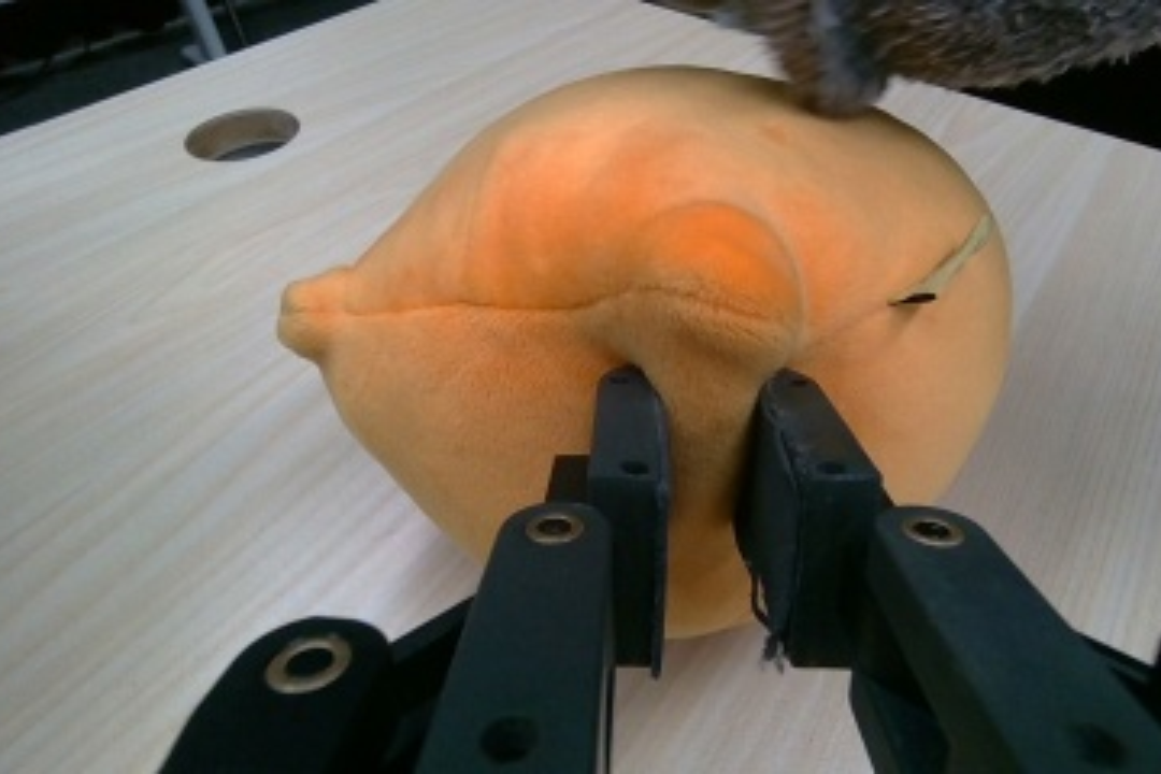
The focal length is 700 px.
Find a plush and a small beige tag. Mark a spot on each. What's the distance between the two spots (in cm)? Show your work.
Plush: at (682, 230), depth ≈ 8.7 cm
Small beige tag: at (923, 291), depth ≈ 10.2 cm
Offset in the image plane ≈ 3.7 cm
Depth offset = 10.2 − 8.7 = 1.5 cm
Total distance = √(offset in the image plane² + depth offset²) = √(3.7² + 1.5²) = 4.0 cm
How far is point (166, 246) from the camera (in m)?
0.262
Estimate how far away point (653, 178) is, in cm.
9.3
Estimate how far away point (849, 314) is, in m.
0.097
